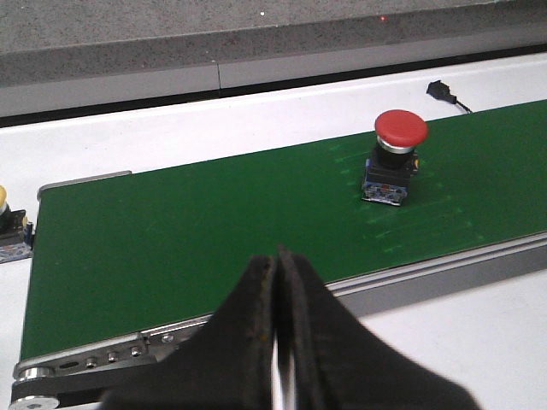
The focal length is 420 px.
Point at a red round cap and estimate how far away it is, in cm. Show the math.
Pixel: (399, 127)
Edge pixels: (375, 128), (427, 128)
Apparent span = 427 - 375 = 52 px
Actual span ≈ 3.7 cm
Depth = focal length · actual span / apparent span = 420 · 3.7 / 52 = 29.9 cm
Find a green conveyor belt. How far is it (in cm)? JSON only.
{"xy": [141, 251], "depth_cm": 32.1}
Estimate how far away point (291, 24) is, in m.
0.505
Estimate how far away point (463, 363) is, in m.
0.333
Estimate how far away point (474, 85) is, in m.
0.584
